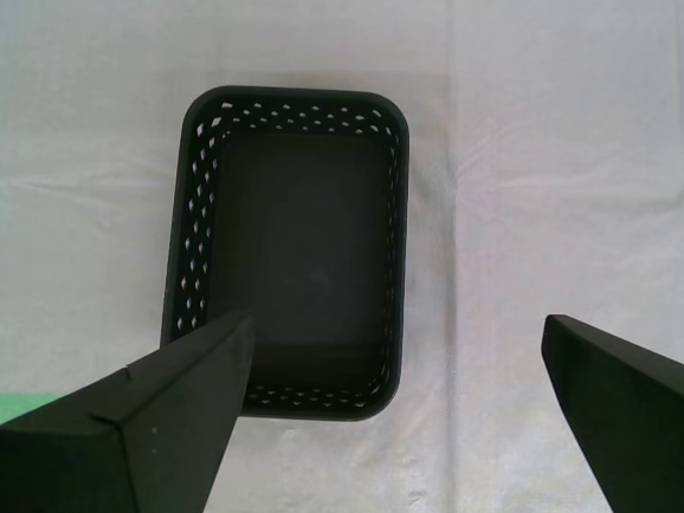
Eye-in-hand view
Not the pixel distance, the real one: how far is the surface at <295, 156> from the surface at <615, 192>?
Roughly 9.0 inches in a straight line.
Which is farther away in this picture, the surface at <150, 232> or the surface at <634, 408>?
The surface at <150, 232> is further away.
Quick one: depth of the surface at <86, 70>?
Depth: 13.4 inches.
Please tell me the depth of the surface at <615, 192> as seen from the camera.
12.5 inches from the camera.
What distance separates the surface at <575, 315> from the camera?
12.2 inches.
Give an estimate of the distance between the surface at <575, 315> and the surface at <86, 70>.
Looks like 15.4 inches.
